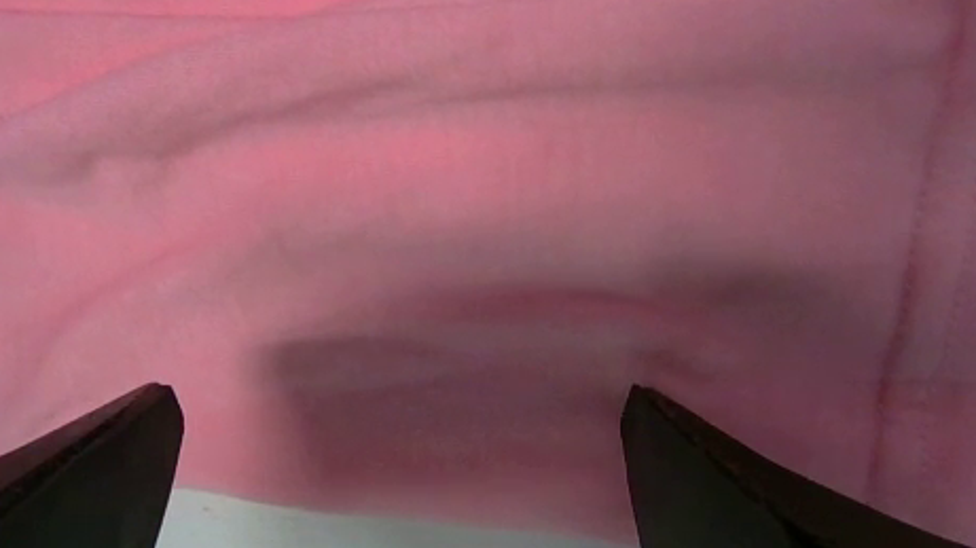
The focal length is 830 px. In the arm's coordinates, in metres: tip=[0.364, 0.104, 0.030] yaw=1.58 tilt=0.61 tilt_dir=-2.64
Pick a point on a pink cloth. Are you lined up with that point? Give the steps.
Pink cloth: at (394, 123)
Going straight down, the gripper lands at: (432, 369)
Offset right in the picture ≈ -0.007 m
Offset up in the picture ≈ 0.048 m
Picture right, in the arm's axes = (cos(yaw), sin(yaw)) = (cos(1.58), sin(1.58)) = (-0.009, 1.000)
Picture up, in the arm's axes = (-sin(yaw), cos(yaw)) = (-1.000, -0.009)
Move = offset right × picture right + offset up × picture up = -0.007 × (-0.009, 1.000) + 0.048 × (-1.000, -0.009) = (-0.048, -0.007) m
New position = tip + move = (0.364, 0.104) + (-0.048, -0.007) = (0.316, 0.097) m
Distance to move = √((-0.048)² + (-0.007)²) = 0.049 m
Lined up (within 0.02 m)? 0.049 ≥ 0.02, so no
